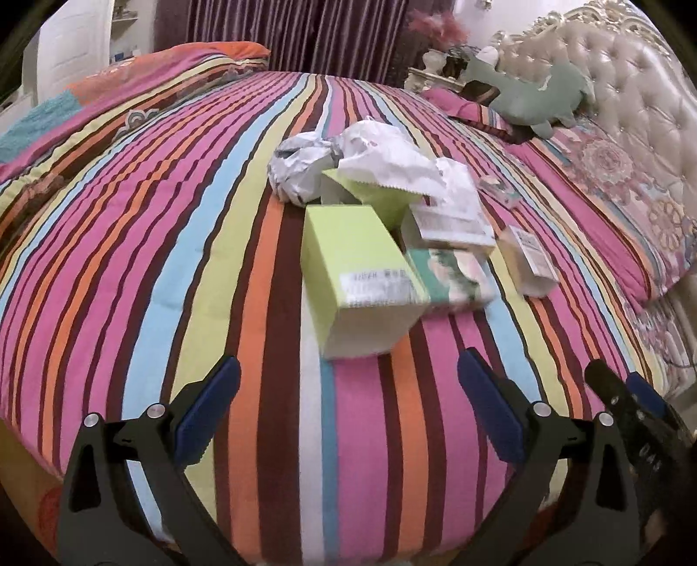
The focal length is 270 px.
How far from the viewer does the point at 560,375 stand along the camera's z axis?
17.9 centimetres

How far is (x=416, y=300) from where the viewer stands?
132 millimetres

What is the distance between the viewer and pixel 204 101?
0.491 metres

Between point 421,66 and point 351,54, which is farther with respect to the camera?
point 351,54

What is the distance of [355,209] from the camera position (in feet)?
0.574

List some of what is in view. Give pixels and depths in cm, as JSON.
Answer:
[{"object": "lime-green cardboard box", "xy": [361, 270], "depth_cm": 13.7}, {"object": "glossy green packet", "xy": [458, 278], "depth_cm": 19.7}, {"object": "bed", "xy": [130, 261], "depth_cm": 17.5}]

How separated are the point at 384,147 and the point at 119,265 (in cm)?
24.4

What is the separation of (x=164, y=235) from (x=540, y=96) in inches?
43.68

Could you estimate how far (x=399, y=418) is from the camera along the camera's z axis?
0.144 meters

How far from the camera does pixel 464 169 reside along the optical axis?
0.293 meters

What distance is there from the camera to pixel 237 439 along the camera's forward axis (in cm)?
12.1

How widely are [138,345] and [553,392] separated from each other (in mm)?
324

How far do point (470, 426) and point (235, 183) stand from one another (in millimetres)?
313

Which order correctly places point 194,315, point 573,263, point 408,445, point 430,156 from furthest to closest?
point 430,156
point 573,263
point 194,315
point 408,445

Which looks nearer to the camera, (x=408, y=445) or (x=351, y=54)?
(x=408, y=445)

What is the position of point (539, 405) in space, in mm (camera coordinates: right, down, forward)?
(61, 39, 63)

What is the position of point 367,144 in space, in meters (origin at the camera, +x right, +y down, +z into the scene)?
(0.015, -0.107, 0.186)

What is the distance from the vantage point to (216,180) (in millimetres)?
264
